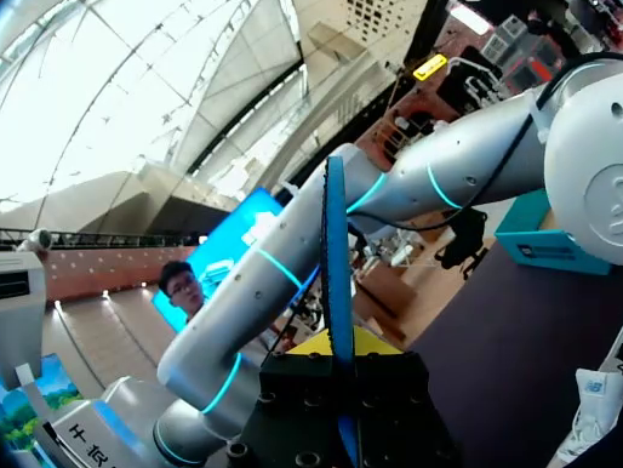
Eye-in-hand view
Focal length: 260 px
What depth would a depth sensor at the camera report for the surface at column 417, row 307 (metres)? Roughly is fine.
2.7 metres.
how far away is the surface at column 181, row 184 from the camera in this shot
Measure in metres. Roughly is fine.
5.0 metres.
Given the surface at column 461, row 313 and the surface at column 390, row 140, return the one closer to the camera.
The surface at column 461, row 313.
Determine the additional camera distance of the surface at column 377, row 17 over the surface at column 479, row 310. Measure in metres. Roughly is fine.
3.4 metres.
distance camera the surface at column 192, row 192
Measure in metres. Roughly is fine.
5.2 metres.
